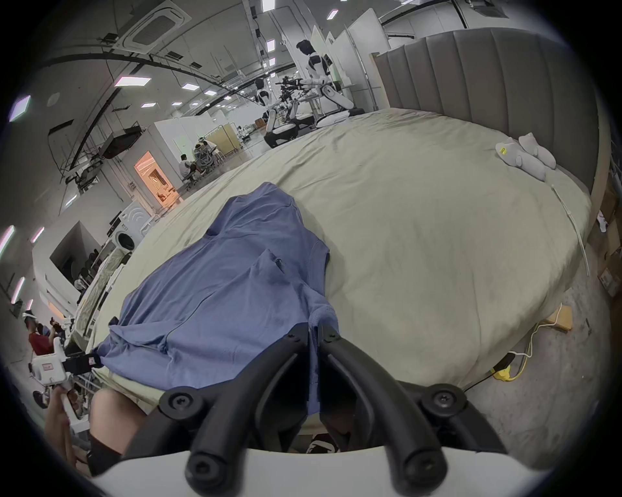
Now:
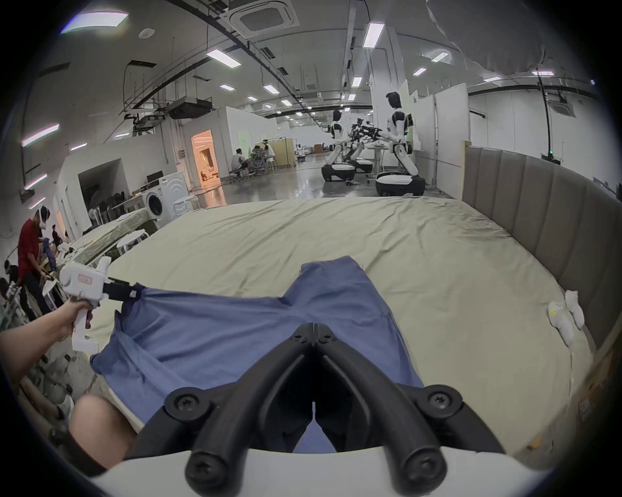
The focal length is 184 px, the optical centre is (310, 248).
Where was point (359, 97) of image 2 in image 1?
[280, 59]
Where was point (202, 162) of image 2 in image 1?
[154, 184]
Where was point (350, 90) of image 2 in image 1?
[268, 56]
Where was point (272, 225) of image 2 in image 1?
[212, 195]
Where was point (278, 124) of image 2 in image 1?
[212, 116]
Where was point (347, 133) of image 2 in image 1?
[277, 96]
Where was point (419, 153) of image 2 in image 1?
[352, 88]
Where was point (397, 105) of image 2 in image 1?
[311, 50]
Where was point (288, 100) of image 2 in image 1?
[211, 90]
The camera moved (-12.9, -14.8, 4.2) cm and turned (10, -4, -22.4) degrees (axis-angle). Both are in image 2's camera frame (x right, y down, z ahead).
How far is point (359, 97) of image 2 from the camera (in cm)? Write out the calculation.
Match in image 1: (280, 59)
Lens distortion: too large to triangulate
Estimated depth ~ 611.6 cm
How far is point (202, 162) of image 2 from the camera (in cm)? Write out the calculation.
Match in image 1: (154, 184)
Lens distortion: too large to triangulate
Estimated depth ~ 681.3 cm
